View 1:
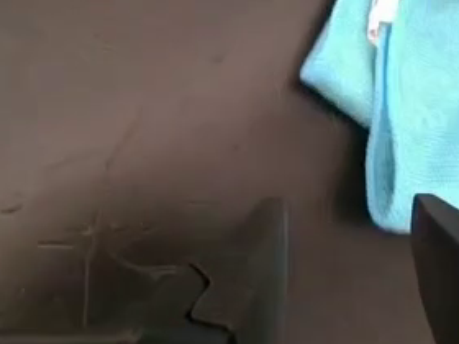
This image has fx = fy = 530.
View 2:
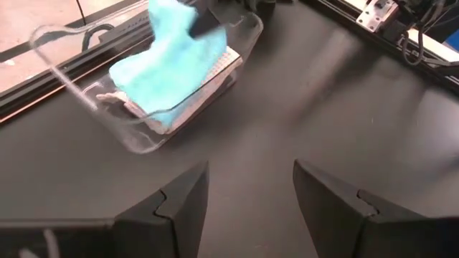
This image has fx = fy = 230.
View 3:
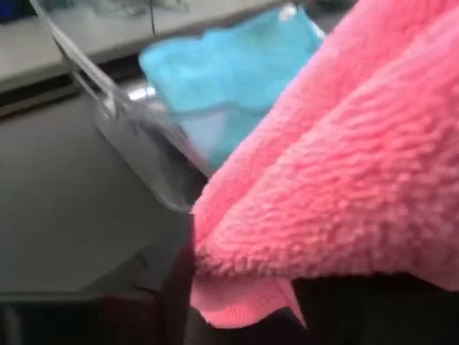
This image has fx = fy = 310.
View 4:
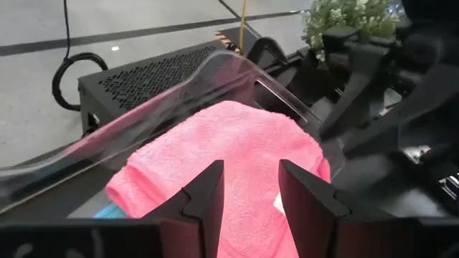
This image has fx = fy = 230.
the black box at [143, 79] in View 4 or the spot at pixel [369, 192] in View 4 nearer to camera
Of the black box at [143, 79] in View 4 and the spot at pixel [369, 192] in View 4, the lower depth value goes to the spot at pixel [369, 192] in View 4.
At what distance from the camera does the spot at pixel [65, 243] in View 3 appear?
Relative to the camera, the spot at pixel [65, 243] in View 3 sits at a depth of 20.7cm.
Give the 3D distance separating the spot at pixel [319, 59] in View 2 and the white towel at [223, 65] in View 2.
The vector from the spot at pixel [319, 59] in View 2 to the white towel at [223, 65] in View 2 has a length of 24.5cm.
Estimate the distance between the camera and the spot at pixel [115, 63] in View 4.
The range from the camera to the spot at pixel [115, 63] in View 4 is 148.8cm.
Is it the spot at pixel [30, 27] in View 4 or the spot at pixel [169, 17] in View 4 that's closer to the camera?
Between the spot at pixel [30, 27] in View 4 and the spot at pixel [169, 17] in View 4, the one more in the foreground is the spot at pixel [30, 27] in View 4.
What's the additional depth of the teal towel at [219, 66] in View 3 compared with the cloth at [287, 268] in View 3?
The teal towel at [219, 66] in View 3 sits deeper in the scene than the cloth at [287, 268] in View 3, by 18.8cm.
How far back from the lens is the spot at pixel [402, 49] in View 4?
Seen from the camera, the spot at pixel [402, 49] in View 4 lies at a depth of 17.6cm.
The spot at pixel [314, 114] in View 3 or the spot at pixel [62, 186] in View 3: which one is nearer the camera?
Of the spot at pixel [314, 114] in View 3 and the spot at pixel [62, 186] in View 3, the one in front from the camera's view is the spot at pixel [314, 114] in View 3.
